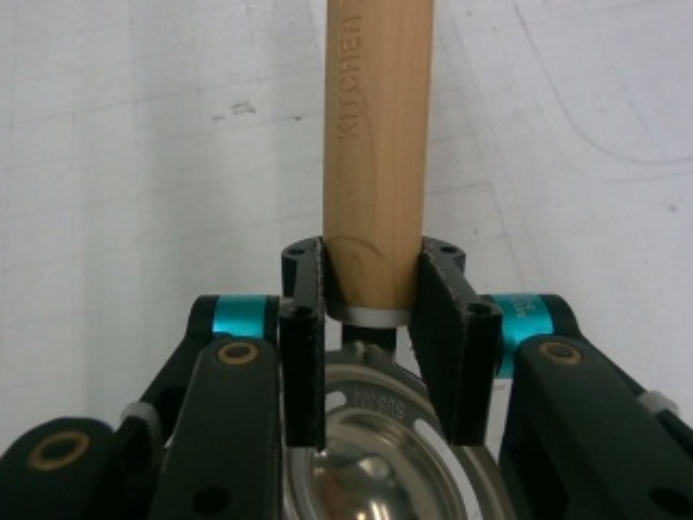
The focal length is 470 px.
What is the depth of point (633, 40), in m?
0.174
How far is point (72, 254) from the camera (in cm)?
15.8
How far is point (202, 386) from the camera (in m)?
0.062
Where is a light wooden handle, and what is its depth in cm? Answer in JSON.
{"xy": [380, 29], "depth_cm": 8.9}
